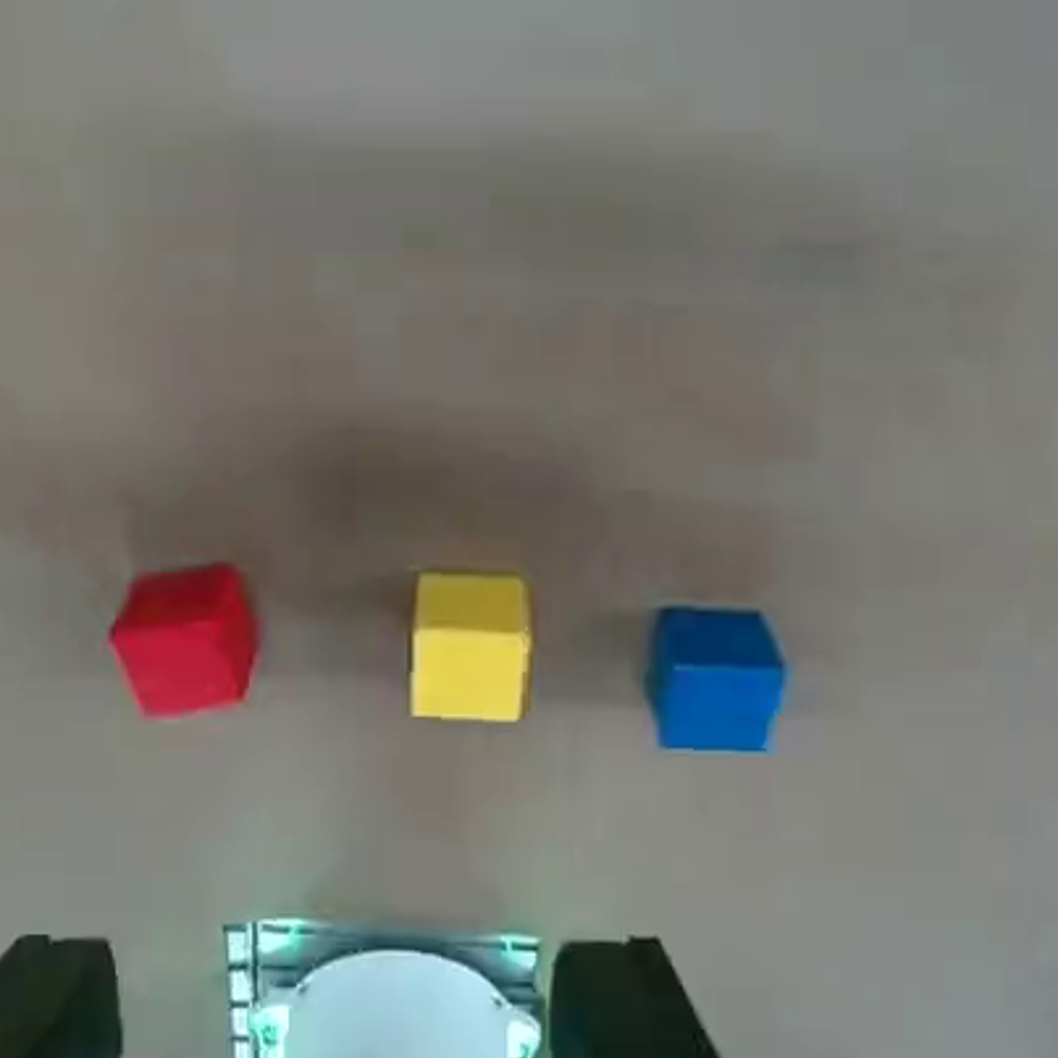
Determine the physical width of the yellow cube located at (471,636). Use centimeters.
5.0 cm
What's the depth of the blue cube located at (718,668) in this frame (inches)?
17.6 in
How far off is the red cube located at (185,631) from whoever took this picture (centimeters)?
43.6 cm
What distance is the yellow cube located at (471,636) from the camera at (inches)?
17.2 in
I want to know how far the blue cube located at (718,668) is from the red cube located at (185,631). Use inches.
9.2 in
